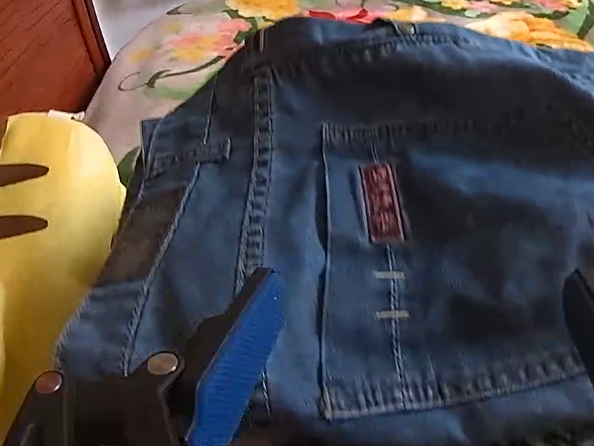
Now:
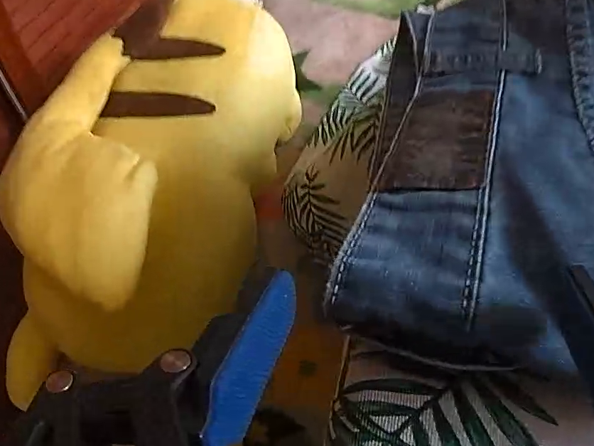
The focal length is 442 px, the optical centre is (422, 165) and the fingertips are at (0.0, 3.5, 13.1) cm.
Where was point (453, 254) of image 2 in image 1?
[120, 331]
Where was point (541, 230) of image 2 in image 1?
[178, 309]
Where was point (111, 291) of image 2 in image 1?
out of view
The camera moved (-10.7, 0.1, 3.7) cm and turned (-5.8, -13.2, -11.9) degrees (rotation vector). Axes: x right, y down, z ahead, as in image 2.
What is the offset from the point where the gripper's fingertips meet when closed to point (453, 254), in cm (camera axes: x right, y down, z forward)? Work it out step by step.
In image 1: (120, 331)
Lens distortion: too large to triangulate
Depth ≈ 13.6 cm
Right of the camera = (x - centre x) * depth / focal length = (453 - 422) * 13.6 / 442 = 1.0 cm
Down from the camera = (y - centre y) * depth / focal length = (254 - 165) * 13.6 / 442 = 2.7 cm
Offset = (right, down, depth) - fingertips = (1.0, 2.7, 13.6) - (0.0, 3.5, 13.1) = (1.0, -0.8, 0.5) cm
Between the fingers? maybe
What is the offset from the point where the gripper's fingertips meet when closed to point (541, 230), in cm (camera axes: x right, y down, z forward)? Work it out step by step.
In image 1: (178, 309)
Lens distortion: too large to triangulate
Depth ≈ 14.0 cm
Right of the camera = (x - centre x) * depth / focal length = (541 - 422) * 14.0 / 442 = 3.8 cm
Down from the camera = (y - centre y) * depth / focal length = (230 - 165) * 14.0 / 442 = 2.1 cm
Offset = (right, down, depth) - fingertips = (3.8, 2.1, 14.0) - (0.0, 3.5, 13.1) = (3.8, -1.4, 0.9) cm
Between the fingers? maybe
